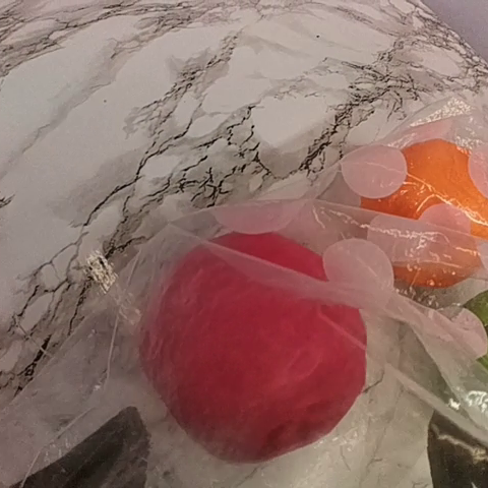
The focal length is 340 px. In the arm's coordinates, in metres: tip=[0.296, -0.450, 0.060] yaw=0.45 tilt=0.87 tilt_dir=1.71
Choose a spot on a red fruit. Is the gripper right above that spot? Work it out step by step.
Red fruit: pixel (255, 366)
Going straight down, the gripper lands at: (248, 415)
Offset right in the picture ≈ -0.010 m (as if seen from straight overhead; perspective puts the point's pixel right of the landing spot)
Offset up in the picture ≈ 0.019 m
Picture right, in the arm's axes = (cos(yaw), sin(yaw)) = (cos(0.45), sin(0.45)) = (0.900, 0.435)
Picture up, in the arm's axes = (-sin(yaw), cos(yaw)) = (-0.435, 0.900)
Move = offset right × picture right + offset up × picture up = -0.010 × (0.900, 0.435) + 0.019 × (-0.435, 0.900) = (-0.017, 0.013) m
Goal = tip + move = (0.296, -0.450) + (-0.017, 0.013) = (0.279, -0.437) m
Length of the move = √((-0.017)² + 0.013²) = 0.021 m
Lined up (within 0.02 m)? 0.021 ≥ 0.02, so no
